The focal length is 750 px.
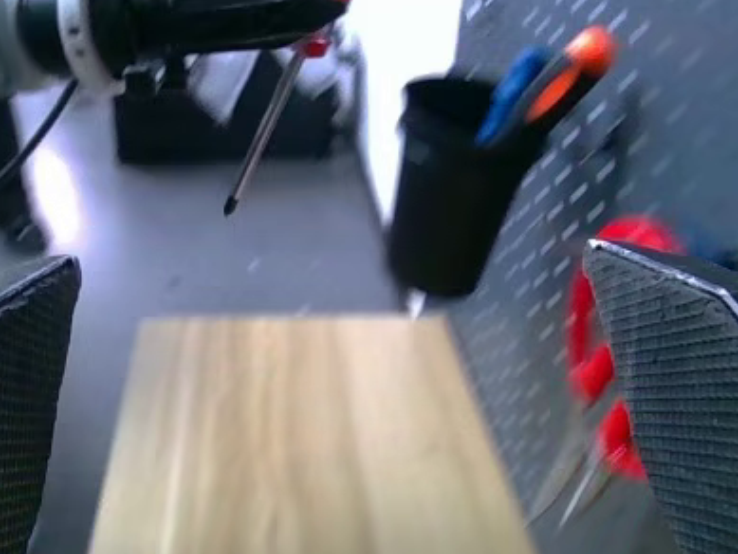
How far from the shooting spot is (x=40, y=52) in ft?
1.055

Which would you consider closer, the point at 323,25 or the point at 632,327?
the point at 632,327

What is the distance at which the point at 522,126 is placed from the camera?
37.6 centimetres

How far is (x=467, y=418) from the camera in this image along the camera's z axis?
1.968 feet

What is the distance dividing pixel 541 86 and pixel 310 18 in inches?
4.83

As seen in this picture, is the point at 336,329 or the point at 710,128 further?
the point at 336,329

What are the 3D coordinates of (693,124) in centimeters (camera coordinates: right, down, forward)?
(14.0, -6.7, 34.2)

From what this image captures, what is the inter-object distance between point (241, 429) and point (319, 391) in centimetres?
7.5

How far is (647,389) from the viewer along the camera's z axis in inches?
3.87

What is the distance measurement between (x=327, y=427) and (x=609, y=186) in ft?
0.912

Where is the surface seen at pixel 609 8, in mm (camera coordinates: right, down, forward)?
(126, -142, 403)

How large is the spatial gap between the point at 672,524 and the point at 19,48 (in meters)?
0.328

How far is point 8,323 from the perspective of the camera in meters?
0.074

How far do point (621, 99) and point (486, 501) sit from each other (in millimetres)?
280

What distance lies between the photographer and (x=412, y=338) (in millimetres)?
686

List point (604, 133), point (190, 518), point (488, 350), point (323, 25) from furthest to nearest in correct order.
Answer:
1. point (488, 350)
2. point (190, 518)
3. point (604, 133)
4. point (323, 25)

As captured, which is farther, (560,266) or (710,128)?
(560,266)

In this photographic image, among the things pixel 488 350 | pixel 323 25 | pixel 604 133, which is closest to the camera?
pixel 323 25

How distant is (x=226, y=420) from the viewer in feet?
1.879

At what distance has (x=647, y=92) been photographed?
37.6 centimetres

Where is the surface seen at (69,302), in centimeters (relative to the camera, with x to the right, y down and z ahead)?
(-4.0, 0.4, 9.7)

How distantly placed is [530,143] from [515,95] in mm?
28

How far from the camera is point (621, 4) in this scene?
0.392 m
